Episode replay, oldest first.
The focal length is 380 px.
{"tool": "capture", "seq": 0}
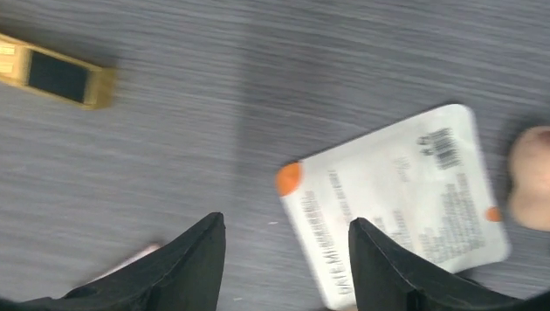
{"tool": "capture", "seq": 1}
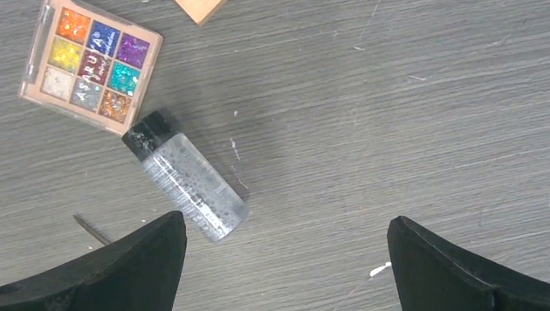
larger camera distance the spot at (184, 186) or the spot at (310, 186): The spot at (310, 186)
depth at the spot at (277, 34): 10.2 inches
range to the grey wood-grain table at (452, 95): 10.7 inches
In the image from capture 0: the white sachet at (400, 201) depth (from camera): 8.4 inches
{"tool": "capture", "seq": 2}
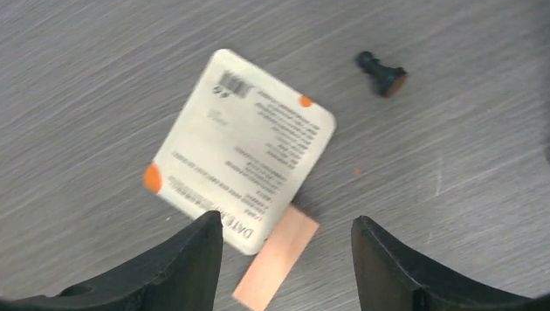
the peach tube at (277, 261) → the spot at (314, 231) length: 1.3 inches
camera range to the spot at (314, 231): 10.1 inches
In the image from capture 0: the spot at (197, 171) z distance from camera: 8.8 inches
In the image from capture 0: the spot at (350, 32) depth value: 7.9 inches
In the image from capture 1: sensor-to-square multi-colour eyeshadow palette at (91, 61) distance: 10.0 inches
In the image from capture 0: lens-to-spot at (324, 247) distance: 8.8 inches
